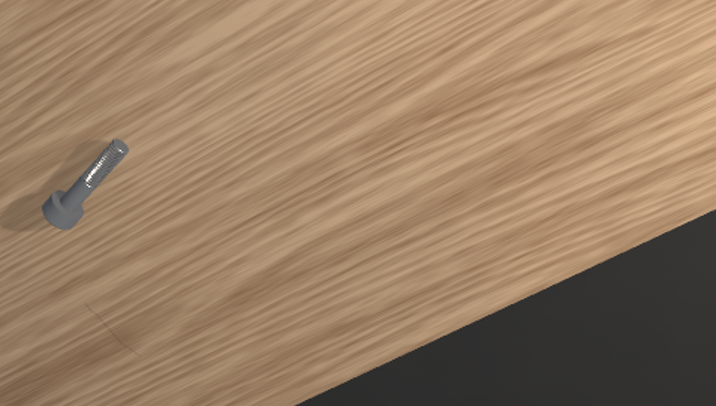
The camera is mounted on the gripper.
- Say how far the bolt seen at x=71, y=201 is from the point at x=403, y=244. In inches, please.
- 4.1 in
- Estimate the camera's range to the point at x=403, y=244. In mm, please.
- 343 mm
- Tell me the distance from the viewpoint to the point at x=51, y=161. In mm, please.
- 332 mm
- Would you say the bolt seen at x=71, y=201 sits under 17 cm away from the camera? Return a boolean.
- False
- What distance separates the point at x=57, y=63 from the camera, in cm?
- 31.6 cm
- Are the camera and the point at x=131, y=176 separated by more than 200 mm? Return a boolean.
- True
